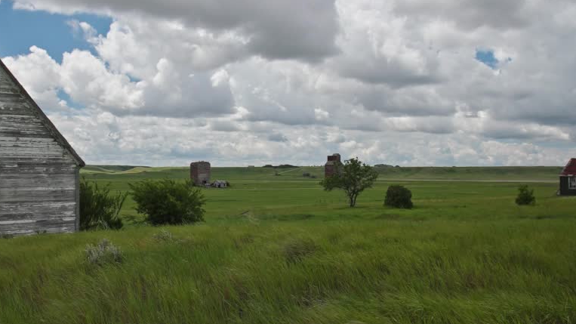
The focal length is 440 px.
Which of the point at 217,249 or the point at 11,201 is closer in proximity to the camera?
the point at 217,249

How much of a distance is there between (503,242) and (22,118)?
20417 millimetres

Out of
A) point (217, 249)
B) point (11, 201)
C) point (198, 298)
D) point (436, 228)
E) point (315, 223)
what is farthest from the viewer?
point (11, 201)

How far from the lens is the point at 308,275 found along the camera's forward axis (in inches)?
218

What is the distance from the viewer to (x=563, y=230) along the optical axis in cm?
934

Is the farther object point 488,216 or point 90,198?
point 488,216

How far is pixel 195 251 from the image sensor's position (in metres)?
7.72

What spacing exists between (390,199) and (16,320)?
45.3 metres

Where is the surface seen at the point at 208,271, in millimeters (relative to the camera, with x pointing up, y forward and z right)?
(-1552, 6153, -1126)

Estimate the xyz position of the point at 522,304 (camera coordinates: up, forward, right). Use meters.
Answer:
(-1.21, 3.81, 1.97)

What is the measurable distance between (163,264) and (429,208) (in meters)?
40.4

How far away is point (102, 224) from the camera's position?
2352cm

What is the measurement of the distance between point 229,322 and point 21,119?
1991 centimetres

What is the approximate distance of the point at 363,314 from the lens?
12.3 feet

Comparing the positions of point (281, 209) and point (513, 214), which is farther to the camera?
point (281, 209)

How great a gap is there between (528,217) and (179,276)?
85.8ft

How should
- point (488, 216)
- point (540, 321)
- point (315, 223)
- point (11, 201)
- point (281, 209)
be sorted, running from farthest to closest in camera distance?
point (281, 209)
point (488, 216)
point (11, 201)
point (315, 223)
point (540, 321)

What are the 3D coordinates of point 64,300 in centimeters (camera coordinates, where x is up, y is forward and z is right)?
(-174, 535, -280)

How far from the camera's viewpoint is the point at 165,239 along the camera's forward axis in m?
9.91

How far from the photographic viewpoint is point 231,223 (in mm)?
15734

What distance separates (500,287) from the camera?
4735 mm

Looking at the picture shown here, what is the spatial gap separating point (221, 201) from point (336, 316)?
6557 centimetres

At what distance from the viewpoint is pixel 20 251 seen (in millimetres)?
10559
